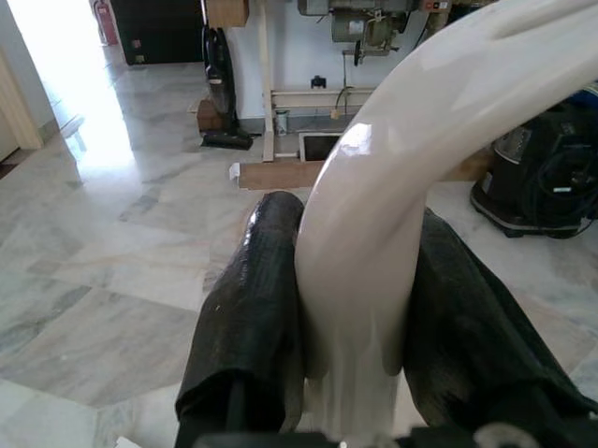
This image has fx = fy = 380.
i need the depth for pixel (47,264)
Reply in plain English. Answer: The camera is 1.161 m from pixel (47,264).
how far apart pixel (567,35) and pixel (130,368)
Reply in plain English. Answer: About 0.991 m apart.
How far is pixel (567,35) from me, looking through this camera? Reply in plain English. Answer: Pixel (567,35) sits about 0.064 m away.
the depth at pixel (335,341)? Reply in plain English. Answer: Roughly 0.066 m.
